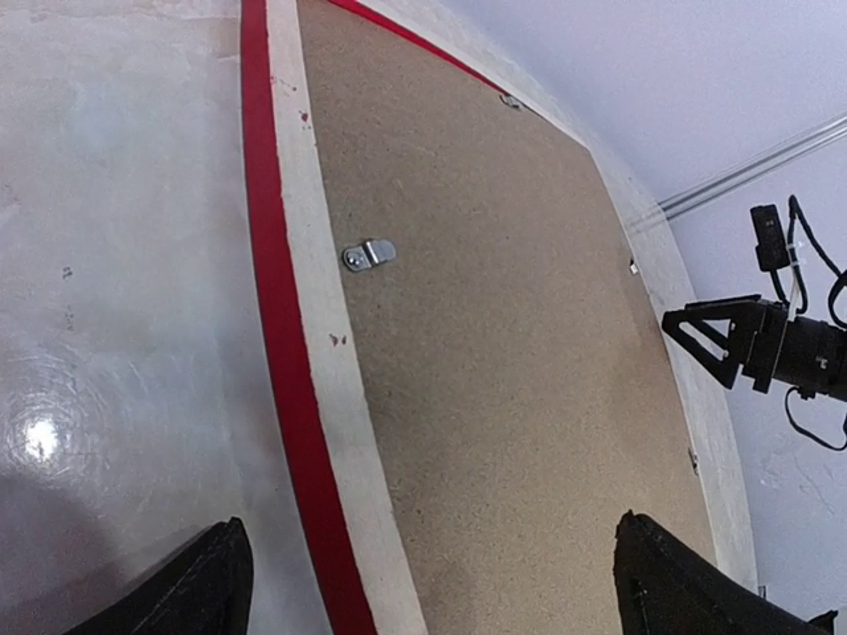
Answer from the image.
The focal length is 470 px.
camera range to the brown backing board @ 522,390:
19.6 cm
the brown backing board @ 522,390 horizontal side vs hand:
right
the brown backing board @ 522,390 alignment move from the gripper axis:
right by 4.1 cm, down by 2.7 cm
